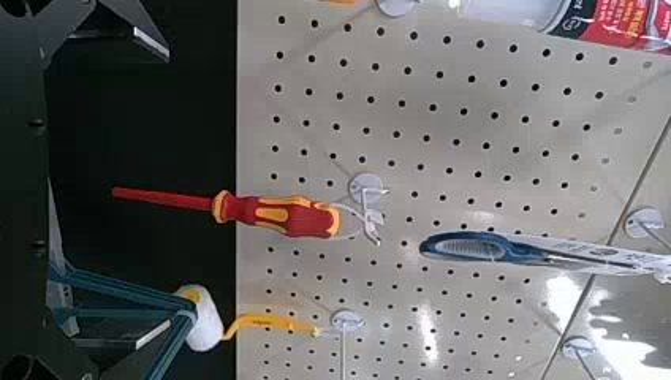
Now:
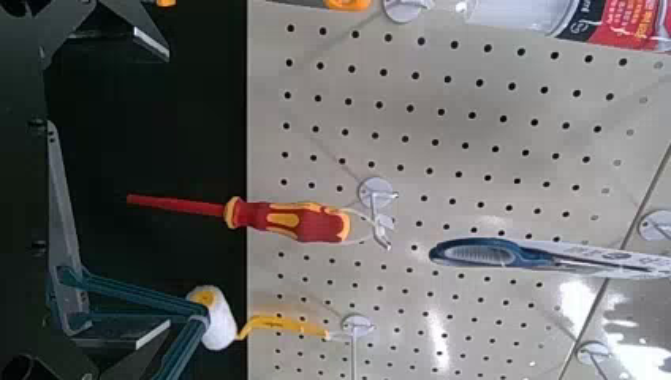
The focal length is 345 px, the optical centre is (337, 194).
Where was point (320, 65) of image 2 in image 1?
[311, 59]
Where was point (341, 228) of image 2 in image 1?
[330, 224]
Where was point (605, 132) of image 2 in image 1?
[593, 130]
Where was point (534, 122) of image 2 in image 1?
[524, 119]
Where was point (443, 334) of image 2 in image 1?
[432, 330]
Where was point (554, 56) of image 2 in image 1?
[546, 53]
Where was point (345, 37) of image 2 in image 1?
[338, 30]
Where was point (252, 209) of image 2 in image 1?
[241, 204]
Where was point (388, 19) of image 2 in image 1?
[381, 13]
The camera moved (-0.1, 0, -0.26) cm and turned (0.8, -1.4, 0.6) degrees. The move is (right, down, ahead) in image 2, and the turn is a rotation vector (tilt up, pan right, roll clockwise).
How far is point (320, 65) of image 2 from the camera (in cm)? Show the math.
In image 1: (311, 59)
Lens distortion: small
Without the rotation = (311, 59) rotated by (-0.8, 1.4, -0.6) degrees = (318, 65)
Disparity in x = 318 - 320 = -2 px, too small to triangulate
Estimated depth: about 31.4 cm
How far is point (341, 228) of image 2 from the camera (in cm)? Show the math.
In image 1: (330, 224)
Lens distortion: small
Without the rotation = (330, 224) rotated by (-0.8, 1.4, -0.6) degrees = (339, 229)
Disparity in x = 339 - 341 = -2 px, too small to triangulate
Estimated depth: about 27.6 cm
